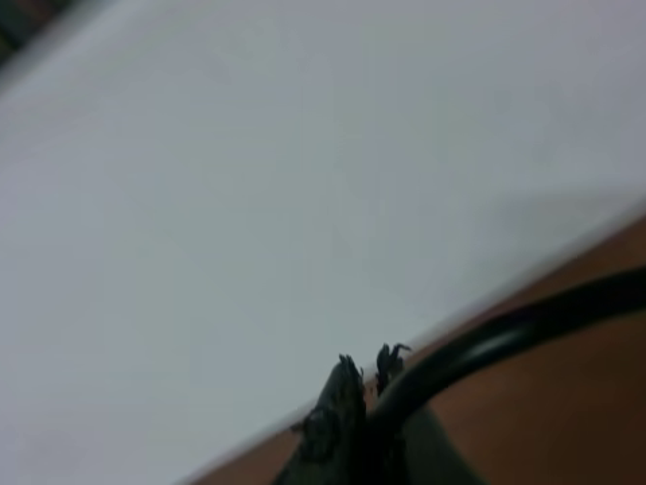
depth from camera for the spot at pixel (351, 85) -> 291 millimeters
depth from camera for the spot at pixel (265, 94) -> 288 millimeters
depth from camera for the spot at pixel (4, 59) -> 271 millimeters
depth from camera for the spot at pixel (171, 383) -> 414 millimeters
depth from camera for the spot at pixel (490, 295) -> 414 millimeters
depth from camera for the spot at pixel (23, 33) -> 265 millimeters
